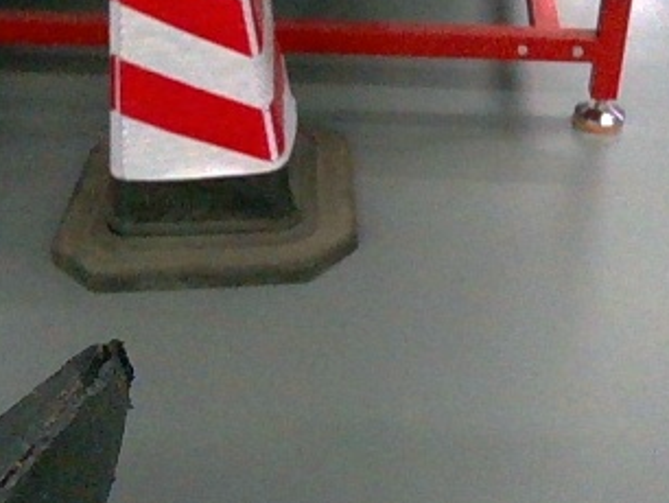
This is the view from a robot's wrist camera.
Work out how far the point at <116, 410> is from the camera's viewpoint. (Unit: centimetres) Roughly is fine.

11 centimetres, roughly.

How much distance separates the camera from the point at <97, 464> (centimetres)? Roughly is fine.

10 centimetres, roughly.

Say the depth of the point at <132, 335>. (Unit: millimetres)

Estimated at 975 millimetres.

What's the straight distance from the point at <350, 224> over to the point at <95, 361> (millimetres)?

Around 987 millimetres.

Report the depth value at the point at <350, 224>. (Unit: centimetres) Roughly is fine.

Depth: 108 centimetres.

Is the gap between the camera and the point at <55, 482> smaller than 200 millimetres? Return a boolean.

true

